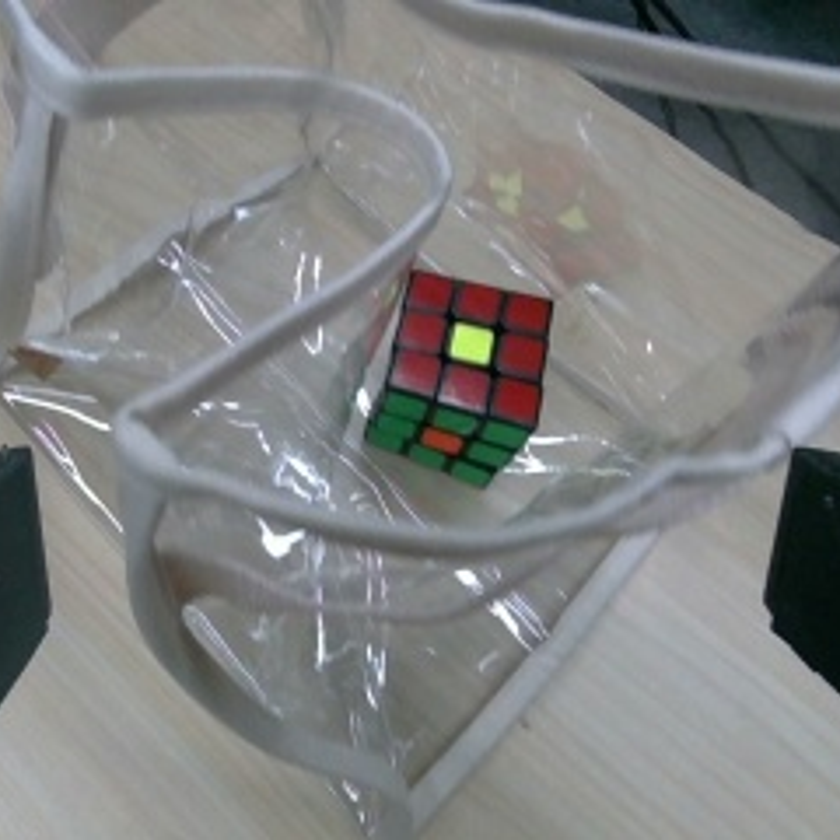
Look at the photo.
Which of the two, the bag or the puzzle cube, is further from the camera? the bag
Does the puzzle cube measure less than 0.1 m from side to side? yep
